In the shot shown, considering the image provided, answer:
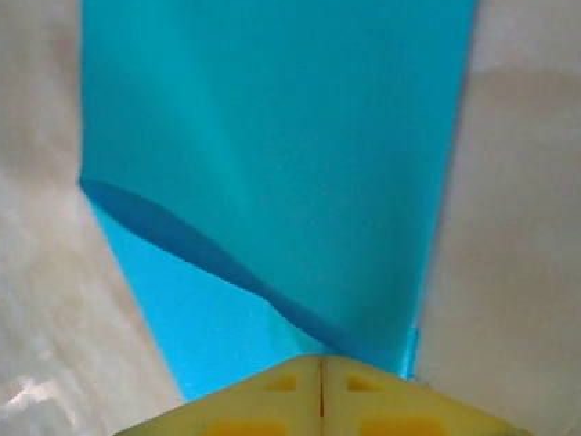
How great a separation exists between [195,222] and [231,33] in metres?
0.042

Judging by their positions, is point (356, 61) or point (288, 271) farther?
point (288, 271)

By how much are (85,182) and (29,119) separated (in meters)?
0.033

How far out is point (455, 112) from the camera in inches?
2.87

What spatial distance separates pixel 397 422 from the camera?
2.84 inches

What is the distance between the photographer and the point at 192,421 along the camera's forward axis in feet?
0.235

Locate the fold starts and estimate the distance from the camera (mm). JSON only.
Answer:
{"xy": [201, 245], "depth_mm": 122}

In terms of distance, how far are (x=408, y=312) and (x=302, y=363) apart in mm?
19

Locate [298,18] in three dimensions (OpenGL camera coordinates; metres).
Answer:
(0.001, 0.032, -0.087)

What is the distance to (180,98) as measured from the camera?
11.3 cm

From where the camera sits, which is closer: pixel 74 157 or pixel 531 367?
pixel 531 367

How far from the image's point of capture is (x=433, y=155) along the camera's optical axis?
3.04 inches

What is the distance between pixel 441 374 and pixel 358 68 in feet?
0.163

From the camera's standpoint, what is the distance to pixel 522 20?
0.063 metres

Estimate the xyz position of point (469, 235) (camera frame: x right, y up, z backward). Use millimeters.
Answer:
(26, -3, -77)

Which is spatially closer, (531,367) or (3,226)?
(531,367)

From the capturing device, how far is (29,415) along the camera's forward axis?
0.242 meters

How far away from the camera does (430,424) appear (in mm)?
71
